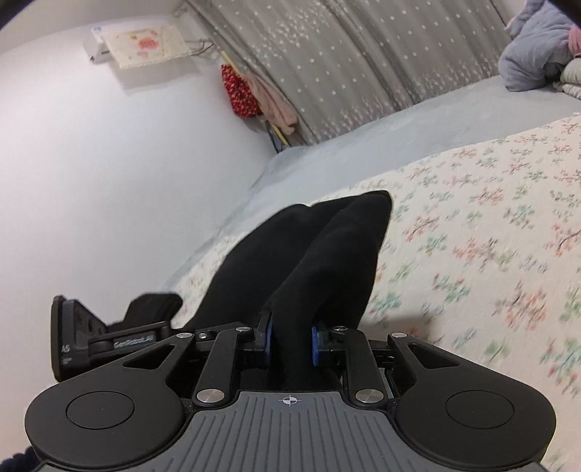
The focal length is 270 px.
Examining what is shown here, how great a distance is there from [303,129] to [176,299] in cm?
211.8

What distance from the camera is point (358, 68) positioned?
175.1 cm

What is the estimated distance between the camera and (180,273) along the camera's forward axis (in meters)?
0.82

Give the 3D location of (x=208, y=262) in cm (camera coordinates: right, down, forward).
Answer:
(-22.9, 3.0, 73.8)

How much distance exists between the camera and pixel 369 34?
150.4cm

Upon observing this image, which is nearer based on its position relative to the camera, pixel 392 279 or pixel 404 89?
pixel 392 279

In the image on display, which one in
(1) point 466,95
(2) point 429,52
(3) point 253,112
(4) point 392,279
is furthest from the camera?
(3) point 253,112

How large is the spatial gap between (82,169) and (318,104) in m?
1.89

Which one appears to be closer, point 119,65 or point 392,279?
point 392,279

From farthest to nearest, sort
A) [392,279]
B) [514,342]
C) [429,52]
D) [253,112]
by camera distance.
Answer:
[253,112], [429,52], [392,279], [514,342]

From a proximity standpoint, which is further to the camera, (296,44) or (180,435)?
(296,44)

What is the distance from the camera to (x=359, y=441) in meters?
0.04

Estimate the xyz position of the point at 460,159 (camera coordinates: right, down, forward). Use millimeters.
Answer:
(307, -167, 401)

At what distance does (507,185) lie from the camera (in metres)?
0.27

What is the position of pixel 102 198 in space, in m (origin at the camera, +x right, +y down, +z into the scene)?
(-1.116, -0.315, 1.315)

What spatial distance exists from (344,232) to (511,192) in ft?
0.94

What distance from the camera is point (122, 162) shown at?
142.4 centimetres

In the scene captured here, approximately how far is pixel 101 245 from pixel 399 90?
2.31 metres

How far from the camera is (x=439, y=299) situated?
0.22m

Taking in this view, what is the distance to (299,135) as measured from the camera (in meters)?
2.37

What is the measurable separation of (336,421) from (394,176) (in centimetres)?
52.4

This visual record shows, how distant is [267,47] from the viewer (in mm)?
1894

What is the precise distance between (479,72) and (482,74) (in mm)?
31
